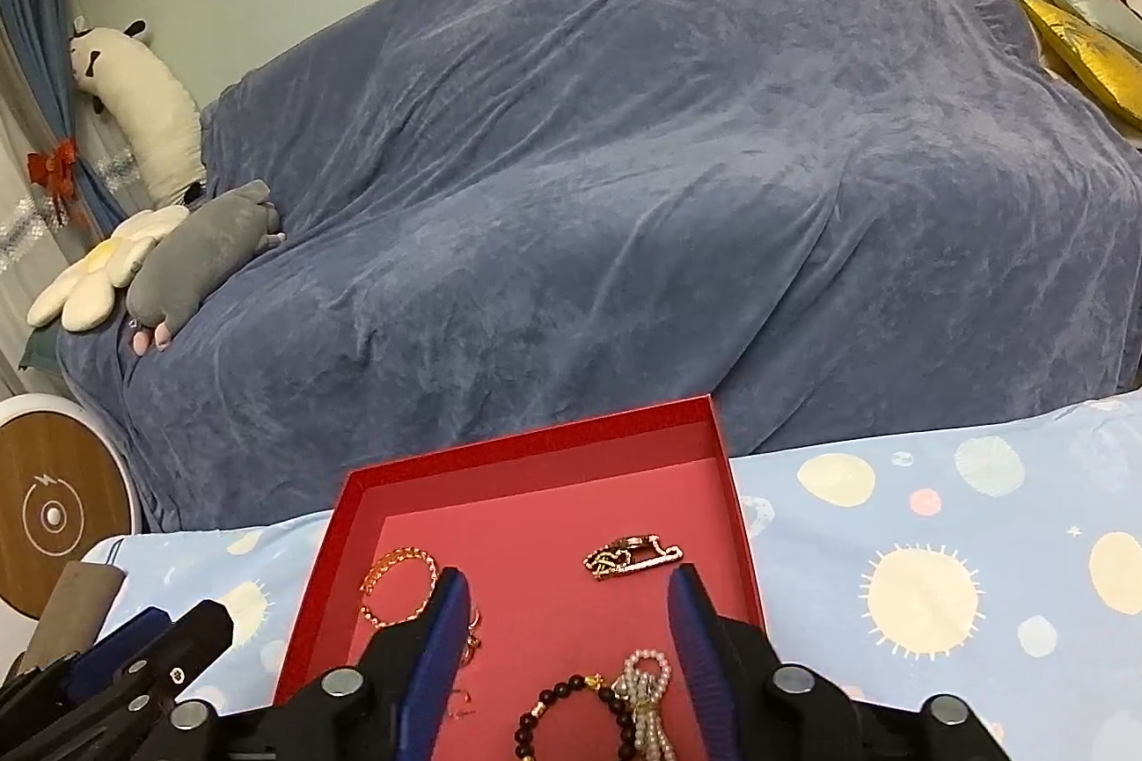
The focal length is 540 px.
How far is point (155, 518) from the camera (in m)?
1.016
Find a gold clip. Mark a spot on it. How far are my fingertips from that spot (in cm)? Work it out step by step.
Where the fingertips would meet: pixel (571, 585), depth: about 12.9 cm
Gold clip: pixel (607, 561), depth: about 28.2 cm
Ahead = object depth - fingertip depth = 28.2 - 12.9 = 15.3 cm
Right of the fingertips: about 2.0 cm
Down from the fingertips: about 3.0 cm
Distance = sqrt(ahead^2 + right^2 + down^2) = sqrt(15.3^2 + 2.0^2 + 3.0^2) = 15.7 cm
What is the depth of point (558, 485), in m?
0.342
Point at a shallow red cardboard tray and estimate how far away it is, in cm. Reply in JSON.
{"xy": [514, 509], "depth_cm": 34.2}
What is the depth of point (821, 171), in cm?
61.4
